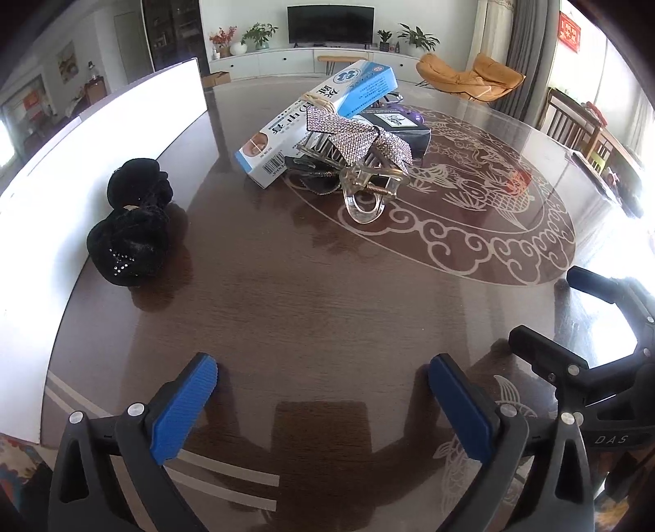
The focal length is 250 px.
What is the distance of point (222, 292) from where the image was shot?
152 mm

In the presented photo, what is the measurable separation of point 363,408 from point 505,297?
0.409 ft

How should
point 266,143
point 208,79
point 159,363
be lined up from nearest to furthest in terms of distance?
1. point 159,363
2. point 266,143
3. point 208,79

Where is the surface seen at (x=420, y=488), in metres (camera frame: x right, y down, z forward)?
(0.048, 0.102, 0.088)

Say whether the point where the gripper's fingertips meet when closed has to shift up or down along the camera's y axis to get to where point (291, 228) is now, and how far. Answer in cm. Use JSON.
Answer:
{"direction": "up", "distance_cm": 7.2}

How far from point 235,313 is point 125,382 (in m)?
0.091

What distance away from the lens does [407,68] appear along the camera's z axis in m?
2.247

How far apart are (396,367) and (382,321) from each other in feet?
0.090

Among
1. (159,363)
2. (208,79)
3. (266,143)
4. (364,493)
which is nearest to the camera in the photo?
(364,493)

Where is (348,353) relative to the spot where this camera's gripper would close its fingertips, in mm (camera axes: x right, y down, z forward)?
(14, 4, 0)

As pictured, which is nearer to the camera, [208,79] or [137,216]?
[137,216]

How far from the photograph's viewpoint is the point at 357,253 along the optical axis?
167 mm

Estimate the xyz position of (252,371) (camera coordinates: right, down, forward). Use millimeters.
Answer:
(-37, 48, 126)

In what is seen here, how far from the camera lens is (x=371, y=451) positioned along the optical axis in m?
0.102

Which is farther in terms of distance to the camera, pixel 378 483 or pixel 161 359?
pixel 161 359

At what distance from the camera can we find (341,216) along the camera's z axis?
0.187 meters

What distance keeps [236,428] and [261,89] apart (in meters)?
0.577

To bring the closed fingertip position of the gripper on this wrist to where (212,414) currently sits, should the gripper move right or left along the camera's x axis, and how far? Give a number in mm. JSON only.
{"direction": "left", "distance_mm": 57}

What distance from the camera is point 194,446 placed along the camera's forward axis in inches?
3.97

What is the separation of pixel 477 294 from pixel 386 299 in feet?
0.216

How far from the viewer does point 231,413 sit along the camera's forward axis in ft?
0.370

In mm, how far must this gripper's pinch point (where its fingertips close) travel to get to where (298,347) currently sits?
13

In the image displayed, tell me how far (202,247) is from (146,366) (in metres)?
0.094

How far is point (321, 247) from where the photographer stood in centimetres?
17.0

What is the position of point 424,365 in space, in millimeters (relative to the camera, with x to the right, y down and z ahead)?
(55, 46, 126)

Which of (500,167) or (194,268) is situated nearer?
(194,268)

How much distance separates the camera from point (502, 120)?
416mm
